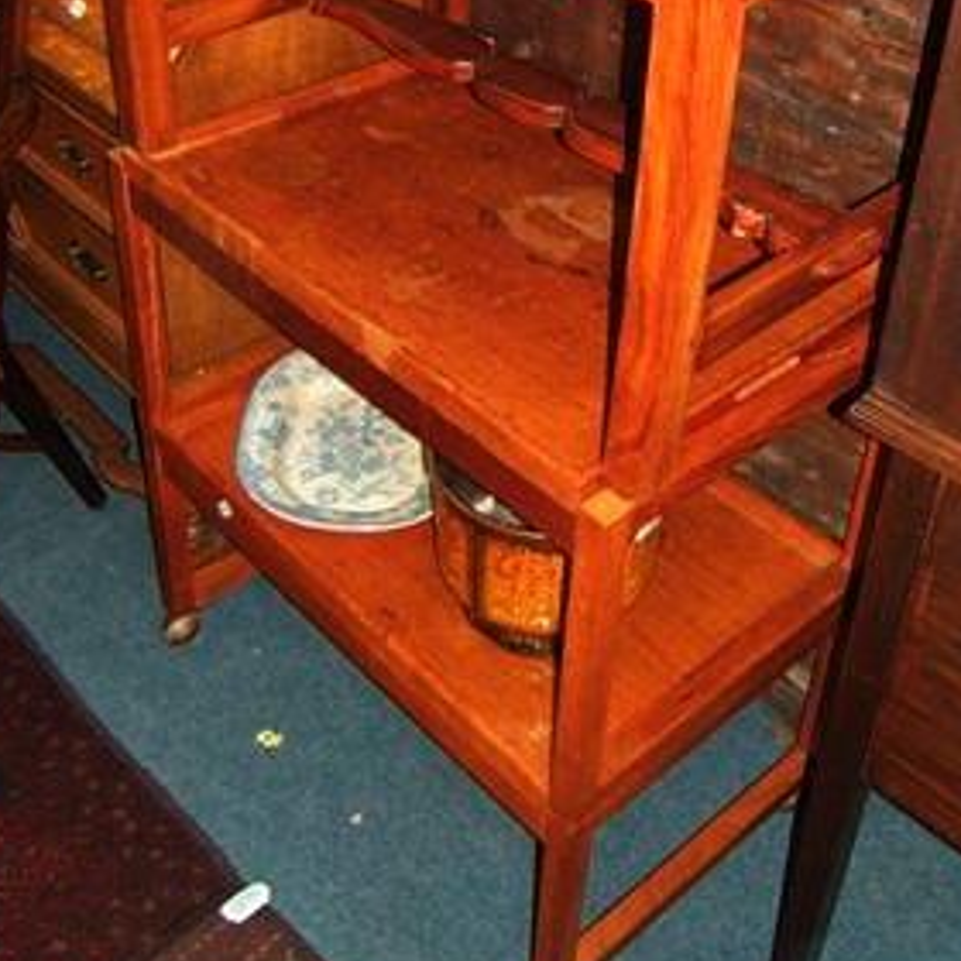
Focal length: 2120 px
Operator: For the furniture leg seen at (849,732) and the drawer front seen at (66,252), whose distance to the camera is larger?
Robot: the drawer front
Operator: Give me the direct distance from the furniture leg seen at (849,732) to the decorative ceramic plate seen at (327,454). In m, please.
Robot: around 0.71 m
